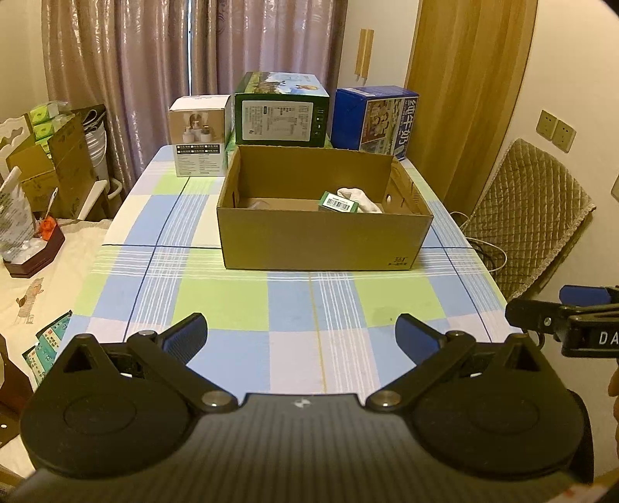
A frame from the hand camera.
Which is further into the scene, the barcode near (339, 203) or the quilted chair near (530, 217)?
quilted chair
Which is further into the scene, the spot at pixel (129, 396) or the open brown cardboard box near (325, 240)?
open brown cardboard box near (325, 240)
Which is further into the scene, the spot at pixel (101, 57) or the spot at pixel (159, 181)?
spot at pixel (101, 57)
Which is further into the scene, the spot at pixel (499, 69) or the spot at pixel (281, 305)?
spot at pixel (499, 69)
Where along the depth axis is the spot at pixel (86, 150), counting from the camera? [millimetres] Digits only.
1114
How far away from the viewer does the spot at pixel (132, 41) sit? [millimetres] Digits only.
1070
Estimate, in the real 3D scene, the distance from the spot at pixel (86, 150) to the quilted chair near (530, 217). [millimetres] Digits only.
1953
